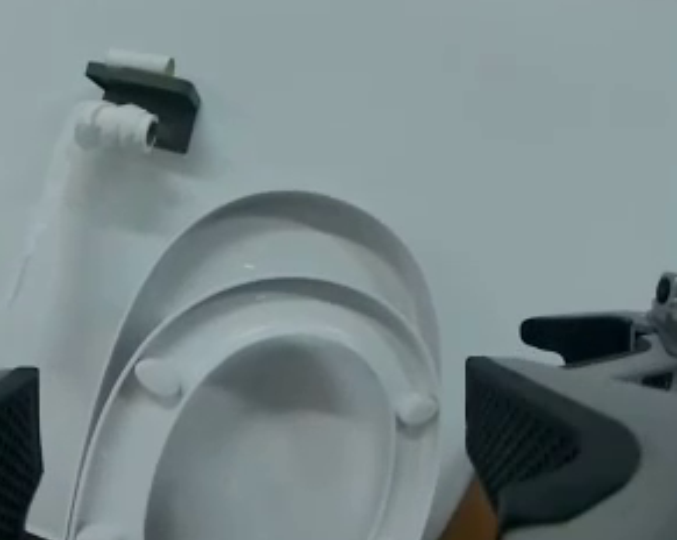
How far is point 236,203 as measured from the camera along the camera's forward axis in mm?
337

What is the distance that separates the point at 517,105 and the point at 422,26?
0.821ft

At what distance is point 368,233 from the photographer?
0.397 m

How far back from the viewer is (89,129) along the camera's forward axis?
366mm

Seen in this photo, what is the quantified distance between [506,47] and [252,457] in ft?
2.717

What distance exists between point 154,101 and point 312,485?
552mm

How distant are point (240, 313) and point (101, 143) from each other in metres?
0.324

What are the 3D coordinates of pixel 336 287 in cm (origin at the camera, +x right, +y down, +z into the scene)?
(-0.2, 1.6, 32.4)

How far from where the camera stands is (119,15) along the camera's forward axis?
42.4 cm

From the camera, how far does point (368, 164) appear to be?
588mm

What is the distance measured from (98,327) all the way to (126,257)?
0.136m

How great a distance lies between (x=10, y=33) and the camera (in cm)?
36.6

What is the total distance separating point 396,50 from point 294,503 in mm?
704

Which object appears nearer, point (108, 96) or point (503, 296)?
point (108, 96)

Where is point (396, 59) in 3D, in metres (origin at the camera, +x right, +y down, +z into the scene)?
(0.121, -0.370, 0.572)

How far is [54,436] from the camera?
1.725 feet

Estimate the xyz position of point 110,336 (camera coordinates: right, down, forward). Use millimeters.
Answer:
(-376, 129, 523)

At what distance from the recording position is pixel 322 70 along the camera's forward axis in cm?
53.9

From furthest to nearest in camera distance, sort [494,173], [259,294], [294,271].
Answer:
1. [494,173]
2. [294,271]
3. [259,294]

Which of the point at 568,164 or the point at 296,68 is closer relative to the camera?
the point at 296,68

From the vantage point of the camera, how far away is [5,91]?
39.0 cm

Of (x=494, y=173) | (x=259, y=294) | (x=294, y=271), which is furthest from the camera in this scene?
(x=494, y=173)

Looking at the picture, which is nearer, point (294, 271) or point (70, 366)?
point (294, 271)
